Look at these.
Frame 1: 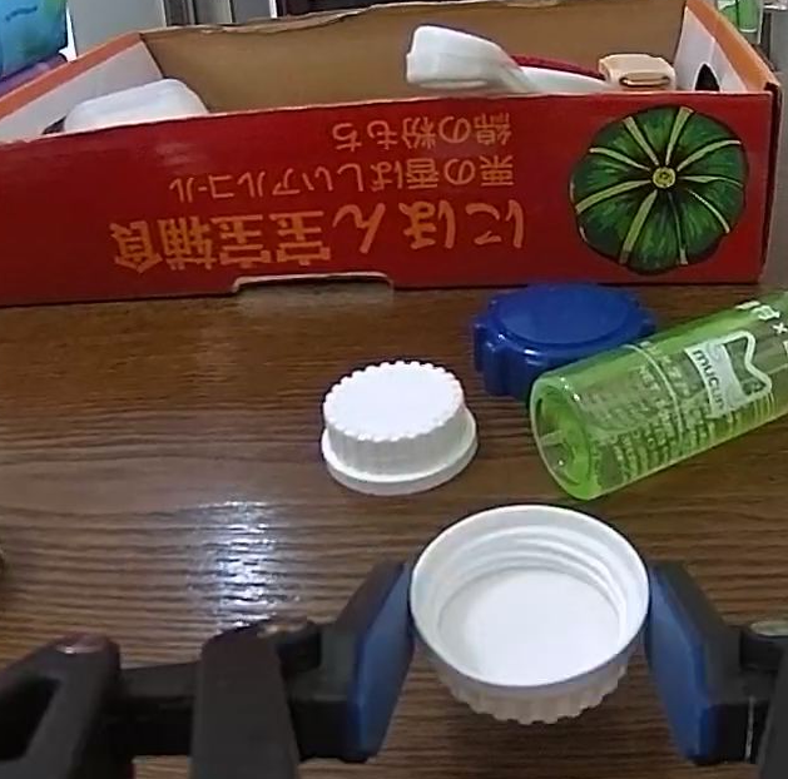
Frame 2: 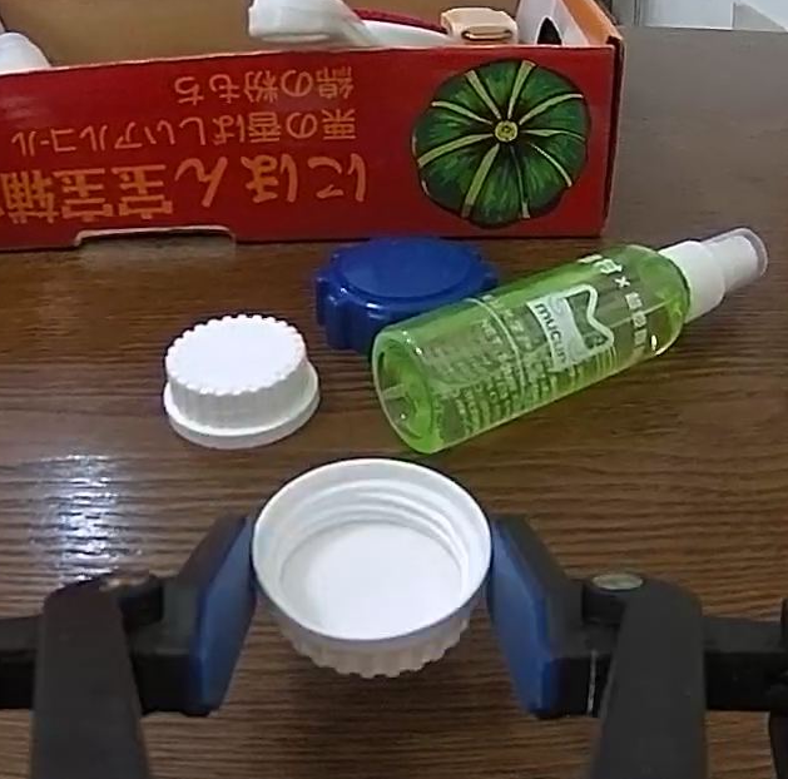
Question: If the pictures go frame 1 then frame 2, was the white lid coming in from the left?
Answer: no

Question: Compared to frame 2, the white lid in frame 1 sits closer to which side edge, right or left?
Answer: right

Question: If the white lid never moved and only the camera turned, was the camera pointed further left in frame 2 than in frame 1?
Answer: no

